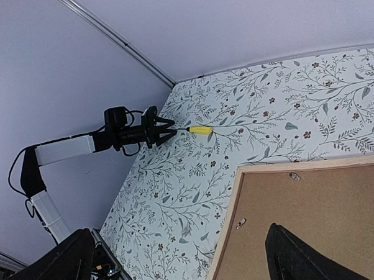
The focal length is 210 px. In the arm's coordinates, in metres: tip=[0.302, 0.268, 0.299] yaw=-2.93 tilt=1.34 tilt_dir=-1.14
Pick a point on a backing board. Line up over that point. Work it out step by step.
Backing board: pixel (312, 203)
Where the gripper would land: (307, 265)
Gap right in the picture ≈ 0.038 m
Gap up in the picture ≈ 0.091 m
Picture right, in the arm's axes = (cos(yaw), sin(yaw)) = (cos(-2.93), sin(-2.93)) = (-0.978, -0.210)
Picture up, in the arm's axes = (-sin(yaw), cos(yaw)) = (0.210, -0.978)
Move = gap right × picture right + gap up × picture up = 0.038 × (-0.978, -0.210) + 0.091 × (0.210, -0.978) = (-0.018, -0.097) m
Goal = tip + move = (0.302, 0.268) + (-0.018, -0.097) = (0.284, 0.171) m
Length of the move = √((-0.018)² + (-0.097)²) = 0.099 m
Already lined up (within 0.02 m)? 0.099 ≥ 0.02, so no
